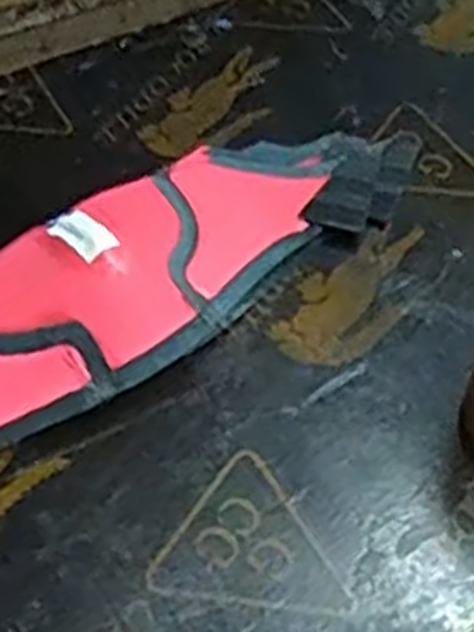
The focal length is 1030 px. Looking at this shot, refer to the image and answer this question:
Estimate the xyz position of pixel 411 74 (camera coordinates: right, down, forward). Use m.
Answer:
(0.111, -0.154, 0.648)

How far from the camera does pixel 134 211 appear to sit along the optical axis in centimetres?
51.9

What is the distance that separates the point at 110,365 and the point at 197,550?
9.3cm

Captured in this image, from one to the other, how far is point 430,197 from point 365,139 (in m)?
0.056

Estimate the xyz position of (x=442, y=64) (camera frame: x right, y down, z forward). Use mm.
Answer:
(132, -162, 654)

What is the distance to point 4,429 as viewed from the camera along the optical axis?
0.483 metres

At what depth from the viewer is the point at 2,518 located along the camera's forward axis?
1.547 feet

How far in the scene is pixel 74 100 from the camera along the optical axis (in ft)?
2.086

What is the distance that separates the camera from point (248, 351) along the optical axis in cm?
52.2

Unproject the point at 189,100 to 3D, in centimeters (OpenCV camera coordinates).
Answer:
(-3.0, -13.4, 63.3)

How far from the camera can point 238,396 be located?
50.7cm

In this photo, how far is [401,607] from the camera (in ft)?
1.452

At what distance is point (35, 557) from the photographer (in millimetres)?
458

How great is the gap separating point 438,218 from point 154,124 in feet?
0.596

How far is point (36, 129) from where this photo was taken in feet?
2.042

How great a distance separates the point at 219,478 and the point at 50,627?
0.098m

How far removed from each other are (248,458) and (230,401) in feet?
0.106

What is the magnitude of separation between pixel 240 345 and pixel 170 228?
0.069 meters
